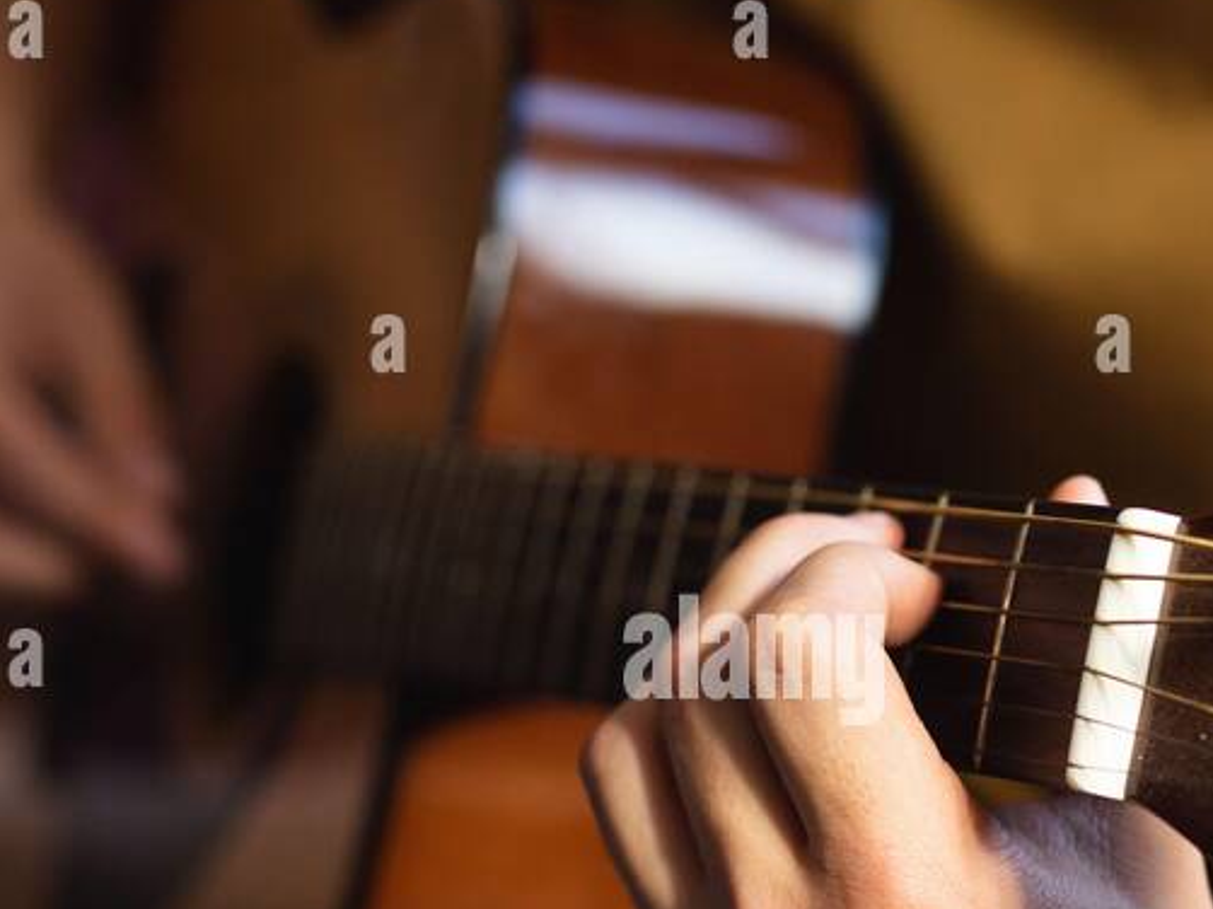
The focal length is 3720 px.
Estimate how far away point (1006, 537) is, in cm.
60.4
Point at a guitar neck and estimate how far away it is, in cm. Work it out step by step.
Location: (658, 547)
Endpoints: (286, 547), (1148, 634)
Size in the image = sqrt((1148 - 286)^2 + (634 - 547)^2) = 866 px
Actual size: about 16.5 cm
Distance from the camera = focal length * actual size / size in the image = 3720 * 16.5 / 866 = 70.9 cm
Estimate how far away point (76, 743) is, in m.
1.030
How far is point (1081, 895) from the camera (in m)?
0.602
